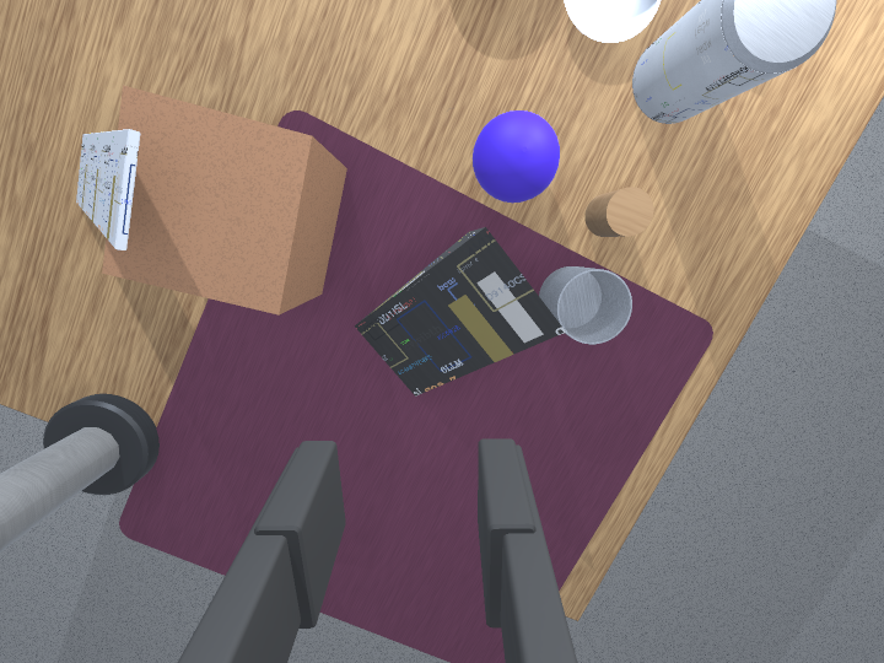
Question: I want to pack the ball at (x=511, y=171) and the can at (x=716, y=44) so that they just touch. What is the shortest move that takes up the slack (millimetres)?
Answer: 82

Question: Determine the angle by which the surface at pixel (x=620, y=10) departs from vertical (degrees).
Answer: 90

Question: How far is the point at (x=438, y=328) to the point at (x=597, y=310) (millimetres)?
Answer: 151

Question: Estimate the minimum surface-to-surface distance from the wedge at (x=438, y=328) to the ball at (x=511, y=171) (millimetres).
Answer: 31

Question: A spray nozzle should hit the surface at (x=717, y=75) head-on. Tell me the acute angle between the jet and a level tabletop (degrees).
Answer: 0

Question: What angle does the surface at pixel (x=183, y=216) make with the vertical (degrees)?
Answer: 90

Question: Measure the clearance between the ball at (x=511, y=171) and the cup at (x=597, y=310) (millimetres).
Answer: 65

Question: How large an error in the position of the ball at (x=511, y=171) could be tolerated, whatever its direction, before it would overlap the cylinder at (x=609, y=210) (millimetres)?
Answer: 44

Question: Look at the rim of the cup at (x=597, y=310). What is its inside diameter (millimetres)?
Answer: 55

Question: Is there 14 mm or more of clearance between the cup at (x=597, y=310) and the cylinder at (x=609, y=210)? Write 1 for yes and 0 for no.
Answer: 1

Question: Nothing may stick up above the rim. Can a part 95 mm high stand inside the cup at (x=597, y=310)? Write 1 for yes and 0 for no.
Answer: 0

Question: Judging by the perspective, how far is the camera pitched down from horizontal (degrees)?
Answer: 79

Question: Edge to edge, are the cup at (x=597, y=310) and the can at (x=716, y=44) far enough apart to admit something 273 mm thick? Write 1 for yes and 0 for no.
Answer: 0

